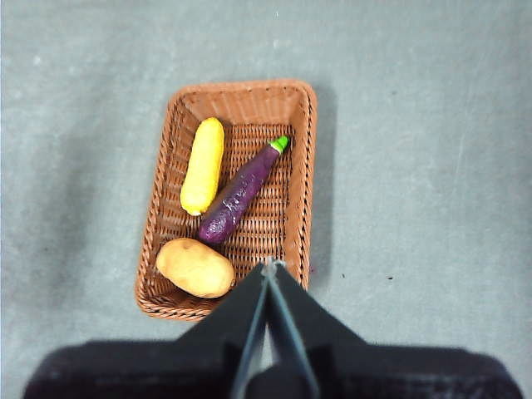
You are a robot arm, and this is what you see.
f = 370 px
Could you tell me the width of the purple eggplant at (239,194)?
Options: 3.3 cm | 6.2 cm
3.3 cm
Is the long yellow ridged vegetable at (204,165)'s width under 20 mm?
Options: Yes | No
No
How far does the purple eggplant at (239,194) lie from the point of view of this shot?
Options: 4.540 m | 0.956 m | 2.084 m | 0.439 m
0.439 m
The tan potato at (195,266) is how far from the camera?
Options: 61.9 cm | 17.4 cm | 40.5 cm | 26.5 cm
40.5 cm
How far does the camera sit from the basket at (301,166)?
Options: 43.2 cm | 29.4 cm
43.2 cm
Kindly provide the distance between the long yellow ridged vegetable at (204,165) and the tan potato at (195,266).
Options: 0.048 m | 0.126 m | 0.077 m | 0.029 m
0.126 m
